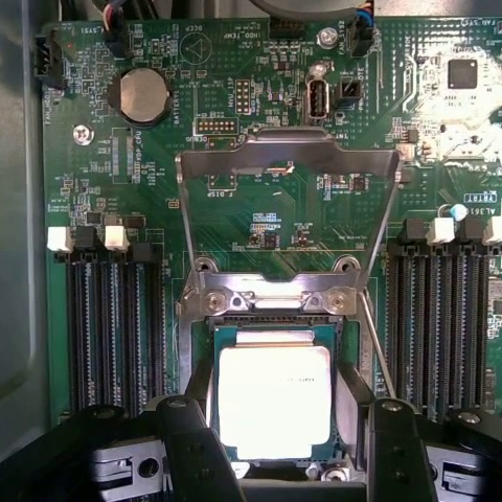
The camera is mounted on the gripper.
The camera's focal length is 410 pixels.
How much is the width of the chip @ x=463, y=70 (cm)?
1.1 centimetres.
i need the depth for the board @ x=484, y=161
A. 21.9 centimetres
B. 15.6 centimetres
B
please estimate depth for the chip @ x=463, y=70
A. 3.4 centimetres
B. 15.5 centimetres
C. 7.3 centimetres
B
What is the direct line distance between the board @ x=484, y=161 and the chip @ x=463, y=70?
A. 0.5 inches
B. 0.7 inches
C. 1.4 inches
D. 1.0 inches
C
